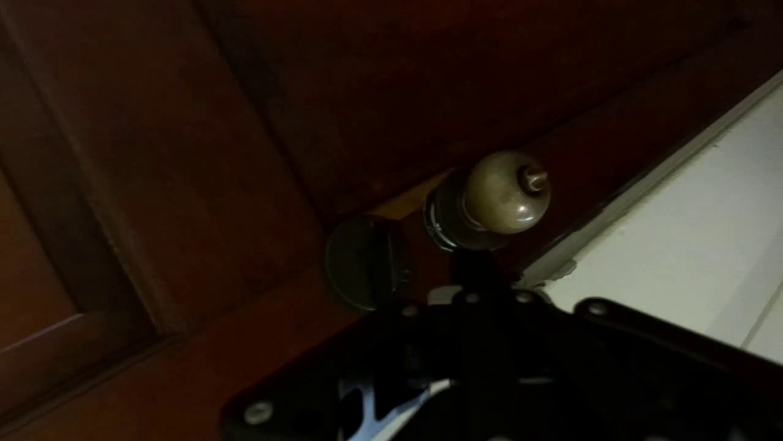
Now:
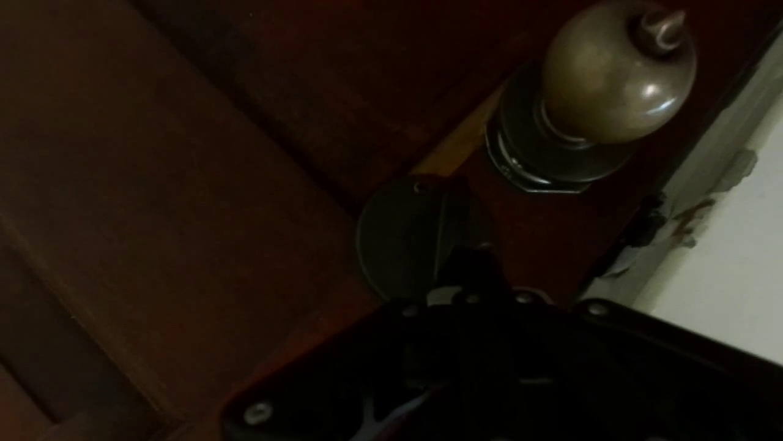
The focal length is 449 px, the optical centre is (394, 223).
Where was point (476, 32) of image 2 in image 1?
[435, 132]
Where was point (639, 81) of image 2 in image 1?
[517, 202]
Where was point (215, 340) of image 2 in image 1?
[215, 285]
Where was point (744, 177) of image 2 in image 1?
[565, 275]
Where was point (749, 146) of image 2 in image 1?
[574, 258]
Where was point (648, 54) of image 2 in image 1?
[524, 190]
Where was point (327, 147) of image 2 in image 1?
[317, 178]
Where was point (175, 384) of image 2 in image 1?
[181, 307]
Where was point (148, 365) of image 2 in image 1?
[165, 289]
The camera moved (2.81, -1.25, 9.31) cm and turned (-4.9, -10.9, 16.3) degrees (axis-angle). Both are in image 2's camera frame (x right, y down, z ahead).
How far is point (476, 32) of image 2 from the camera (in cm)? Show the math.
Same point in image 1: (435, 132)
Lens distortion: small
Without the rotation = (435, 132) rotated by (4.9, 10.9, -16.3) degrees = (490, 67)
Disparity in y = 67 − 32 = 35 px
Pixels from centre = 67 − 223 = -156 px
Depth = (focal length × move down − pixels from centre × move ahead) ÷ disparity = (449 × (-1.25) − (-156) × 9.31) ÷ 35 = (-561.25 − (-1452.36)) ÷ 35 = 891.11 ÷ 35 = 25.5 cm
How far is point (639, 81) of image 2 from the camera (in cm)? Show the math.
Same point in image 1: (517, 202)
Lens distortion: small
Without the rotation = (517, 202) rotated by (4.9, 10.9, -16.3) degrees = (598, 111)
Disparity in x = 598 − 639 = -41 px
Pixels from centre = 598 − 394 = 204 px
Depth = (focal length × move right − pixels from centre × move ahead) ÷ disparity = (449 × 2.81 − 204 × 9.31) ÷ (-41) = (1261.69 − 1899.24) ÷ (-41) = -637.55 ÷ (-41) = 15.5 cm
